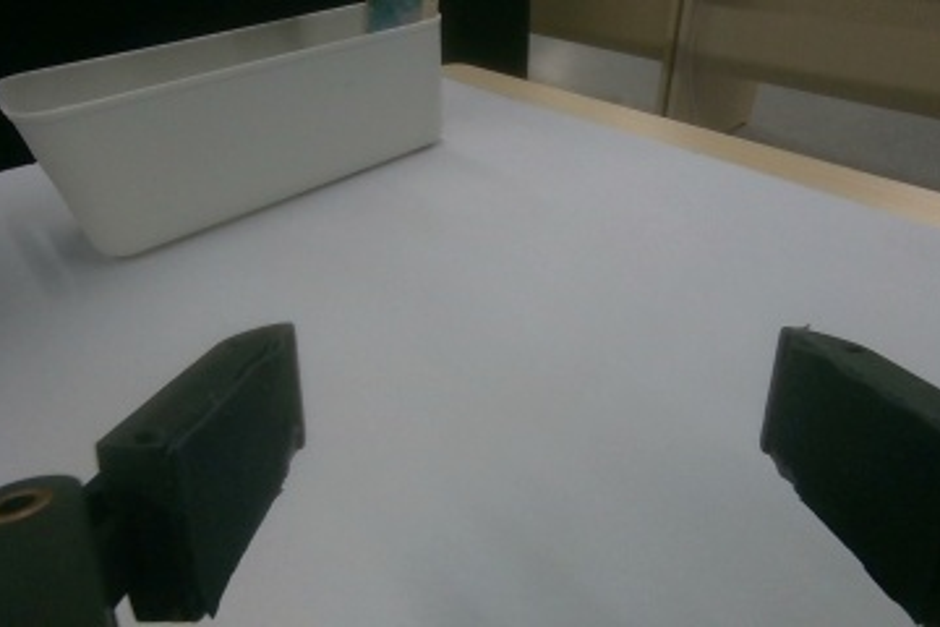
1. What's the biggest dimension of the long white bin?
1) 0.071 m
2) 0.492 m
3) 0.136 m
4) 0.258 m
4
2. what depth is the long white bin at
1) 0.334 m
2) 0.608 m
1
